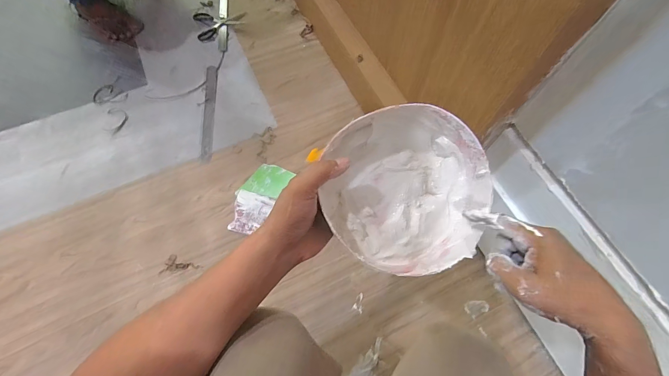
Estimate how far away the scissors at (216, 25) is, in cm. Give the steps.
Edge pixels: (193, 15), (244, 16)
Actual span across the line of sight ≈ 16.7 cm
Span in the image = √((244 − 193)² + (16 − 15)²) = 51 px
Focal length ≈ 310 px
Depth = focal length × actual span ÷ span in the image = 310 × 16.7 ÷ 51 = 101.5 cm
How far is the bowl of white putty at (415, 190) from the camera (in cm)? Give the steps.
Edge pixels: (318, 191), (492, 191)
Actual span across the line of sight ≈ 21.5 cm
Span in the image = 492 − 318 = 174 px
Depth = focal length × actual span ÷ span in the image = 310 × 21.5 ÷ 174 = 38.3 cm
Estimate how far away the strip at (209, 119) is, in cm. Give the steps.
Edge pixels: (212, 65), (205, 161)
Actual span across the line of sight ≈ 27.4 cm
Span in the image = √((212 − 205)² + (161 − 65)²) = 96 px
Depth = focal length × actual span ÷ span in the image = 310 × 27.4 ÷ 96 = 88.5 cm
